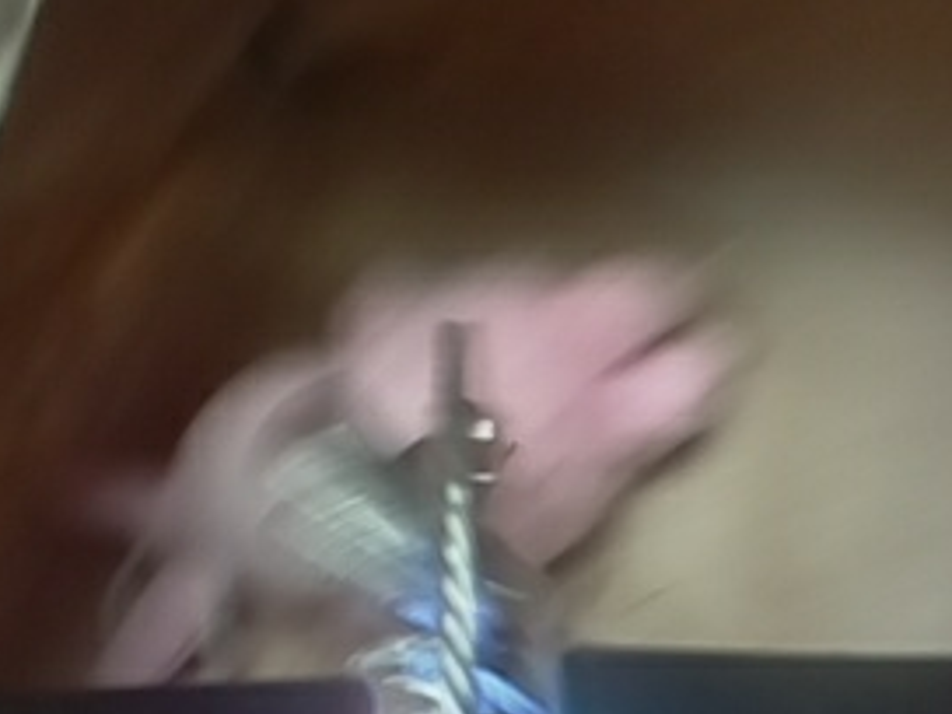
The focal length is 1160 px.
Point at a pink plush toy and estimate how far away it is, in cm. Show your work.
Pixel: (600, 369)
Edges: (113, 524), (724, 344)
Size in the image = √((724 − 113)² + (524 − 344)²) = 637 px
Real size ≈ 9.8 cm
Depth = focal length × real size / size in the image = 1160 × 9.8 / 637 = 17.8 cm
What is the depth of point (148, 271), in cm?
20.9
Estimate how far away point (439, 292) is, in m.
0.167
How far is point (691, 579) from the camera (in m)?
0.182
